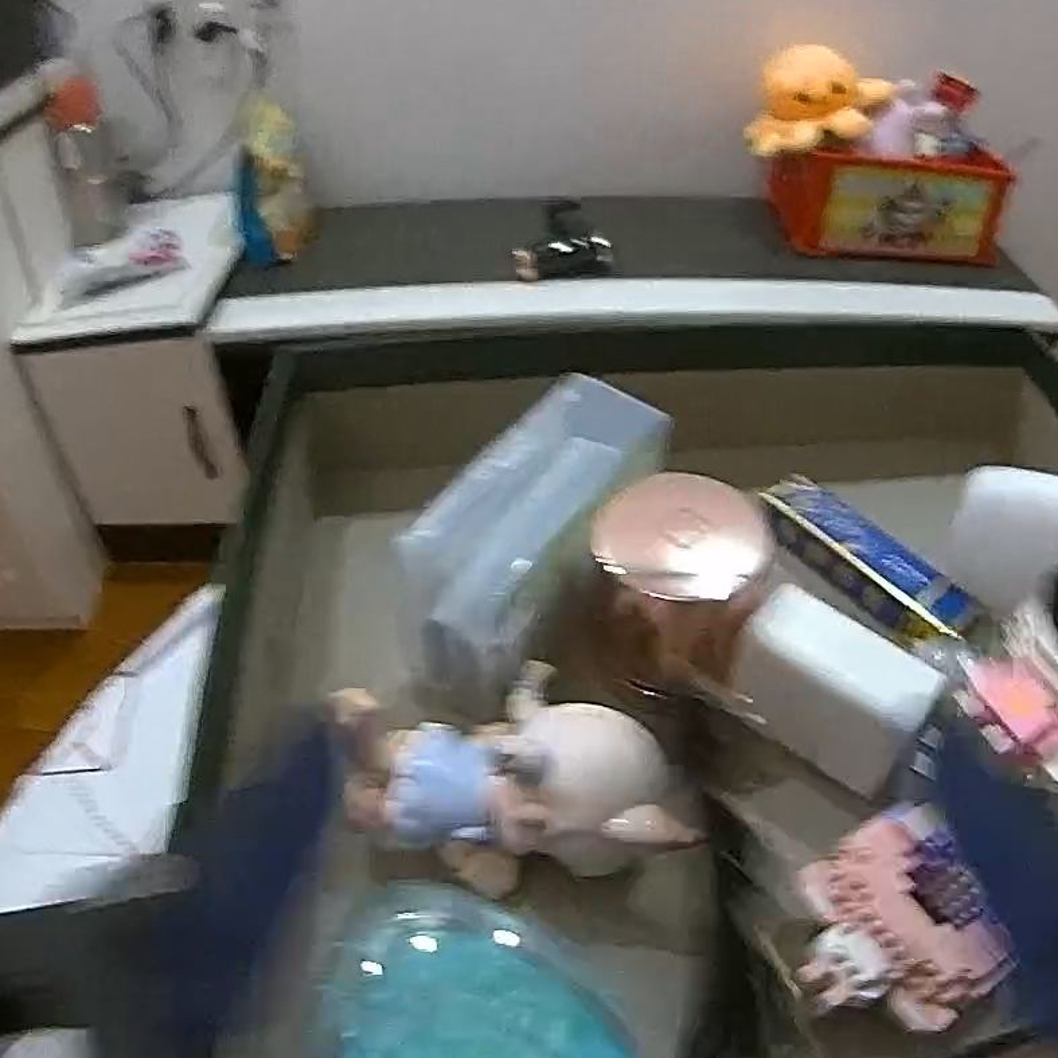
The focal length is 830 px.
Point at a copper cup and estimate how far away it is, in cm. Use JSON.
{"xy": [679, 546], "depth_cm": 20.6}
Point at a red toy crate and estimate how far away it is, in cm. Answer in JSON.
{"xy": [843, 207], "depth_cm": 108.9}
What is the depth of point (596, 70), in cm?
112.4
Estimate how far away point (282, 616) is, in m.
0.222
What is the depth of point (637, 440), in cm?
22.3
